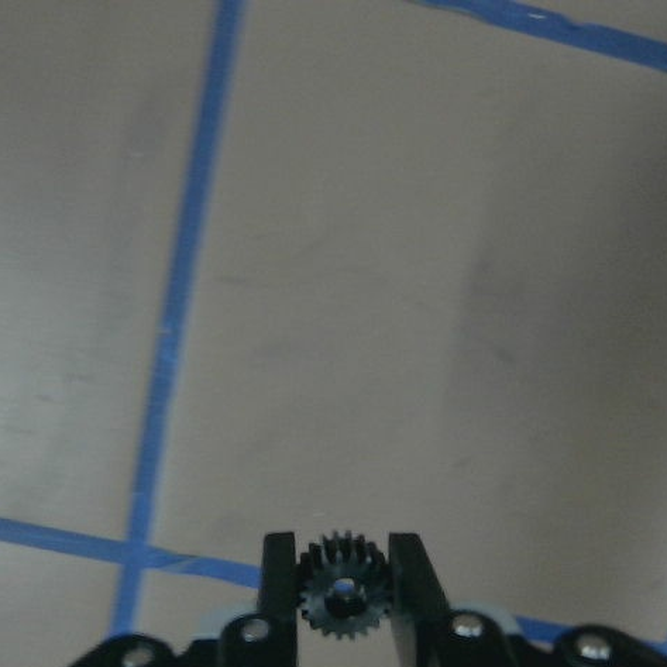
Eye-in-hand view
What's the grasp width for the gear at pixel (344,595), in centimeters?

2 centimeters

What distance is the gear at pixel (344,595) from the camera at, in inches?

5 inches

